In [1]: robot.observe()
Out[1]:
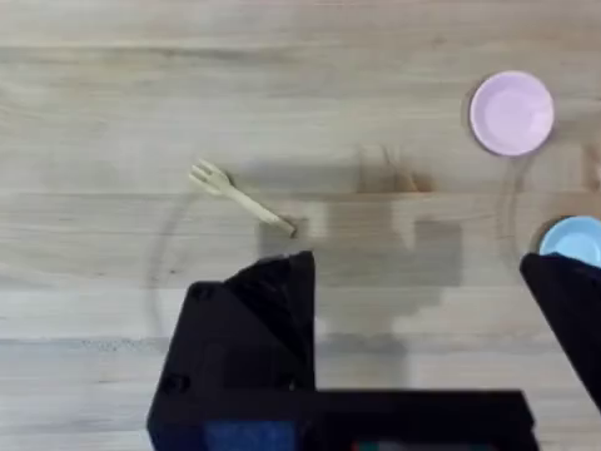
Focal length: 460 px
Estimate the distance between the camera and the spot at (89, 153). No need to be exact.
~44 cm

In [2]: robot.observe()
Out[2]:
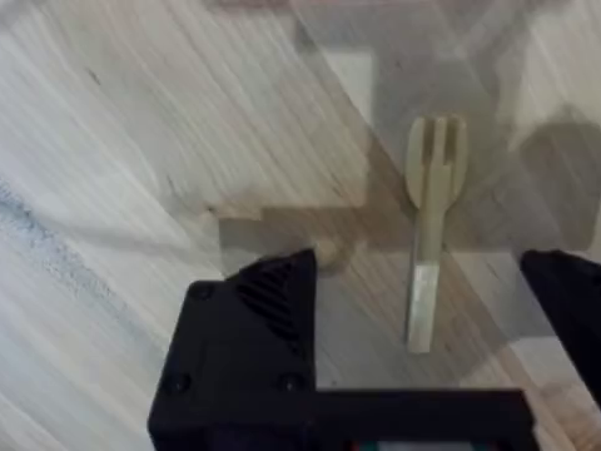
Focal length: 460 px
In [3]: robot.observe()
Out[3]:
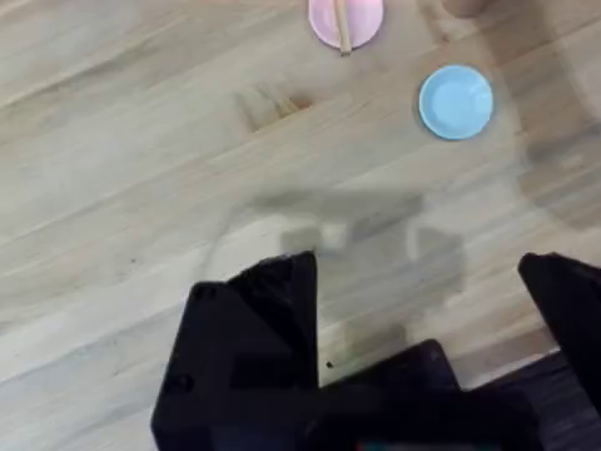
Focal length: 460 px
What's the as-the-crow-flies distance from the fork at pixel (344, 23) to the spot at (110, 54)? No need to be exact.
~25 cm

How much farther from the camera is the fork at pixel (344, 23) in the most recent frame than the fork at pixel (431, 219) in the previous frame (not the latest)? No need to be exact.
29 cm

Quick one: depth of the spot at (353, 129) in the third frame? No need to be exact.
~50 cm

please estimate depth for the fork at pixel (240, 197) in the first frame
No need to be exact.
~44 cm

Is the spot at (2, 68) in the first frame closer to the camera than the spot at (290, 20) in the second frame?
No

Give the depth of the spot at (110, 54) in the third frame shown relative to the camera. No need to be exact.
~50 cm

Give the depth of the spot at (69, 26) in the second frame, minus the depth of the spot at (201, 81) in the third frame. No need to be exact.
-33 cm

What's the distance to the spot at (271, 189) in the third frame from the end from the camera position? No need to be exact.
~44 cm

